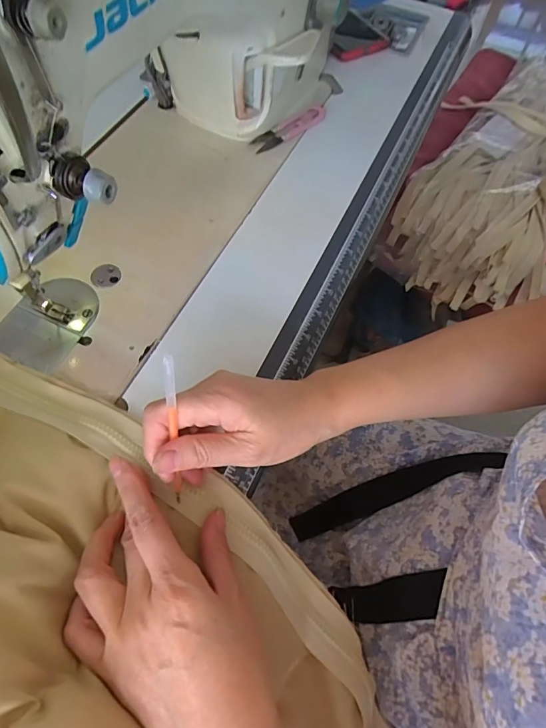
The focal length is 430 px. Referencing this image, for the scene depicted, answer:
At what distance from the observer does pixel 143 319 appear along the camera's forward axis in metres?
0.348

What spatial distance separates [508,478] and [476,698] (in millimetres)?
107

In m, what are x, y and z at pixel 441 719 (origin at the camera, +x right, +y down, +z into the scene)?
(0.115, 0.242, 0.293)

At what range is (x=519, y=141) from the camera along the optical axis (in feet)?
2.302

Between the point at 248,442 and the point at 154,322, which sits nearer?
the point at 248,442

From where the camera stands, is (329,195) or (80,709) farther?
(329,195)

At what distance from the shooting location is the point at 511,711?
0.587 feet

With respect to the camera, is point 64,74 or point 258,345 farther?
point 258,345

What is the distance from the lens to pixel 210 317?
35.0cm

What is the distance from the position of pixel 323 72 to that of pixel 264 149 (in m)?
0.163

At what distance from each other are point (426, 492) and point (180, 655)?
281 mm

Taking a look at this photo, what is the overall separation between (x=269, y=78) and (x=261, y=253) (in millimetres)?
166

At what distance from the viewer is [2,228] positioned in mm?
236

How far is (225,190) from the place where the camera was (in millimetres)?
423

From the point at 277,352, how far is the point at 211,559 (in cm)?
16.0

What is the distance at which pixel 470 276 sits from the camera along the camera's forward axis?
0.684 metres

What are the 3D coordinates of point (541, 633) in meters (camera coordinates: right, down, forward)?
(0.115, 0.116, 0.185)

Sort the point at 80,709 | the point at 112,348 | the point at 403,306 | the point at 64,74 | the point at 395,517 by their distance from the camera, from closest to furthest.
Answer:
1. the point at 80,709
2. the point at 64,74
3. the point at 112,348
4. the point at 395,517
5. the point at 403,306

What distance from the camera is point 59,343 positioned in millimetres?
335

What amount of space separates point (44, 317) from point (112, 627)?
234 millimetres

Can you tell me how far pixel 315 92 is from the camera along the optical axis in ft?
1.719

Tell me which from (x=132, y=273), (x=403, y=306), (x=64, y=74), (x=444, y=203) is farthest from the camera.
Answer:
(x=403, y=306)

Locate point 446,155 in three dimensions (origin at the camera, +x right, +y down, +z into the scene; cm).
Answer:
(27.6, -33.2, 68.4)
